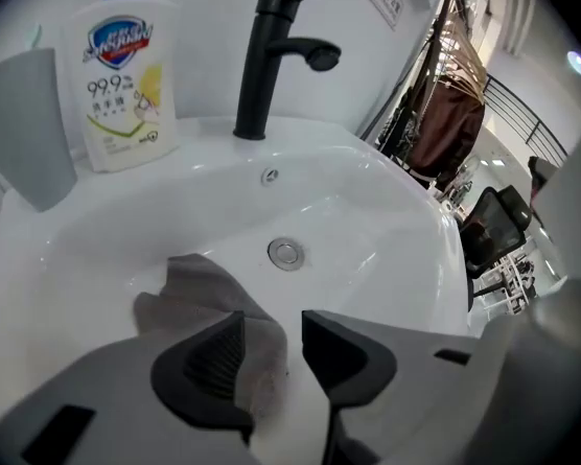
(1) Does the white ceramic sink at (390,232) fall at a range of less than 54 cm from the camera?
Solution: yes
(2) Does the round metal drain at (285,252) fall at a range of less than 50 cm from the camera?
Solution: yes
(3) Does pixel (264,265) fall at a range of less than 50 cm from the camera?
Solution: yes
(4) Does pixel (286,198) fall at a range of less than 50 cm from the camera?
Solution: yes
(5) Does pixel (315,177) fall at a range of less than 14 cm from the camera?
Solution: no
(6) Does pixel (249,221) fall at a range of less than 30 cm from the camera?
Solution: yes
